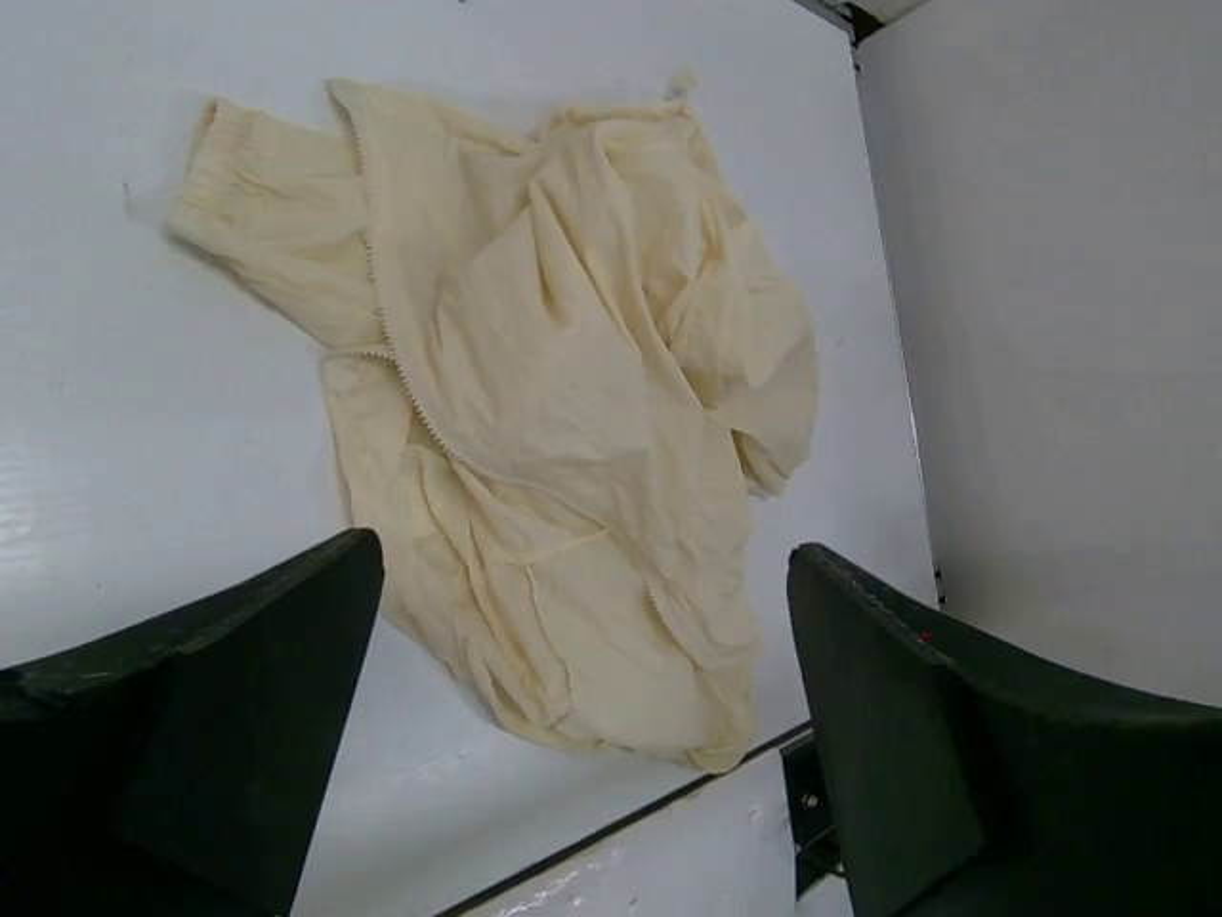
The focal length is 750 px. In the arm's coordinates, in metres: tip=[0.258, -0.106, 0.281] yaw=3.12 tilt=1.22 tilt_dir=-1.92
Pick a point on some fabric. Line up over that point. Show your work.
Fabric: at (562, 325)
Spot straight below the gripper: (214, 590)
Error right in the picture ≈ 0.128 m
Error up in the picture ≈ 0.138 m
Picture right, in the arm's axes = (cos(yaw), sin(yaw)) = (cos(3.12), sin(3.12)) = (-1.000, 0.022)
Picture up, in the arm's axes = (-sin(yaw), cos(yaw)) = (-0.022, -1.000)
Move = error right · picture right + error up · picture up = 0.128 · (-1.000, 0.022) + 0.138 · (-0.022, -1.000) = (-0.131, -0.135) m
Target = tip + move = (0.258, -0.106) + (-0.131, -0.135) = (0.127, -0.241) m
Length of the move = √((-0.131)² + (-0.135)²) = 0.188 m
Lined up before the move (within 0.02 m)? 0.188 ≥ 0.02, so no
